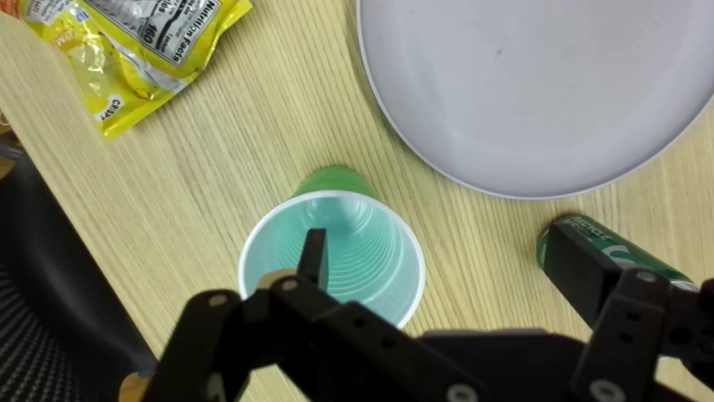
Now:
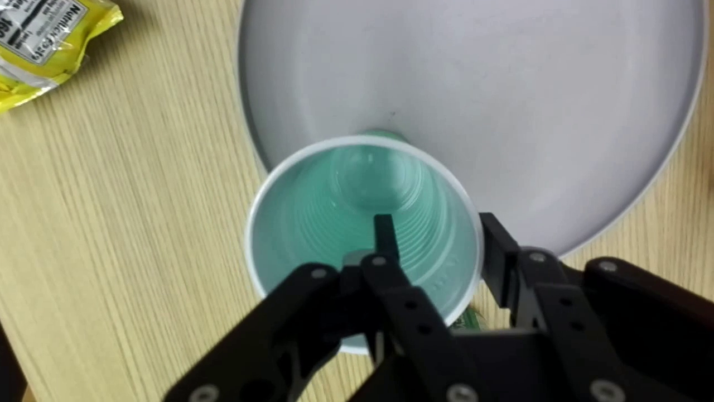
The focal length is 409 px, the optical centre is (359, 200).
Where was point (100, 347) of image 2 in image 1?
hidden
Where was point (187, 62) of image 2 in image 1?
[302, 42]
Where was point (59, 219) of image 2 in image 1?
[192, 218]
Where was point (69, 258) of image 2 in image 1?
[206, 253]
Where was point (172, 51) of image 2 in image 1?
[286, 33]
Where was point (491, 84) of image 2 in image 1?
[581, 11]
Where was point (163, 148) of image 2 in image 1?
[287, 129]
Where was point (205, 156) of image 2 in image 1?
[327, 128]
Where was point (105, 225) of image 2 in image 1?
[238, 214]
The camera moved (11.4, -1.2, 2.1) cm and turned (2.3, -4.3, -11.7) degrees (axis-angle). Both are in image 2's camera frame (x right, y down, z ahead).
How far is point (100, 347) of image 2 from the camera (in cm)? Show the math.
Same point in image 1: hidden, so can't triangulate
Depth ≈ 32.4 cm
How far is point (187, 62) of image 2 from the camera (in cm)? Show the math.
Same point in image 1: (302, 42)
Lens distortion: small
Corrected for the turn = (302, 42) rotated by (-2.3, 4.3, 11.7) degrees = (364, 56)
Shift in x = 364 - 187 = 177 px
Pixels from centre = 364 - 359 = 5 px
Depth = (focal length * move right - pixels from centre * move ahead) / shift = (409 * 11.4 - 5 * 2.1) / 177 = (4662.6 - 10.5) / 177 = 4652.1 / 177 = 26.3 cm
